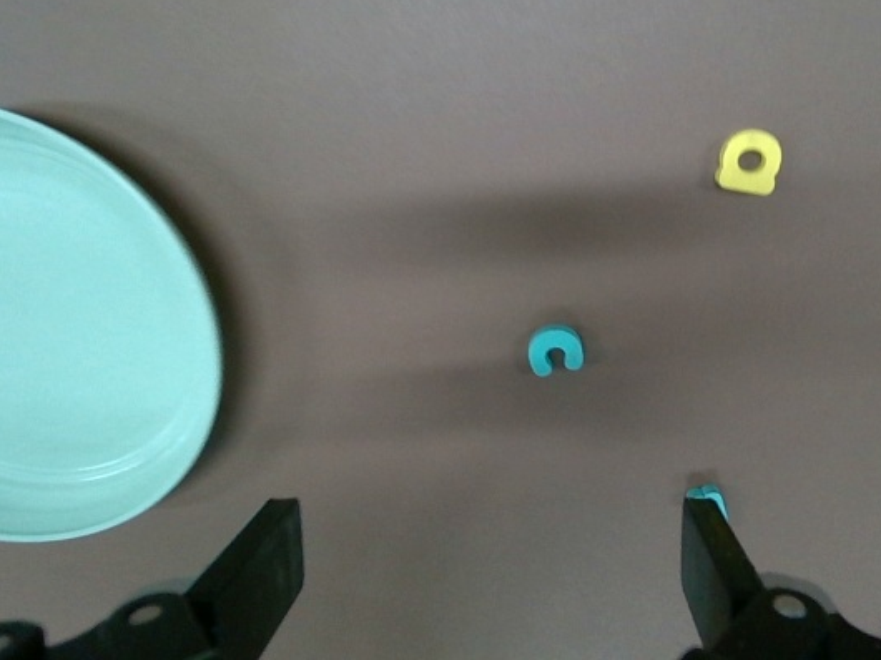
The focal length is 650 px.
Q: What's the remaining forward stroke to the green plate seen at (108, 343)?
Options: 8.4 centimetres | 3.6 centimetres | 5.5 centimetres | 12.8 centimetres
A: 12.8 centimetres
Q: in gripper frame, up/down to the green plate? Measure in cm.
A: 1.7 centimetres up.
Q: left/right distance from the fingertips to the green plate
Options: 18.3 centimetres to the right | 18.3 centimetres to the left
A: 18.3 centimetres to the left
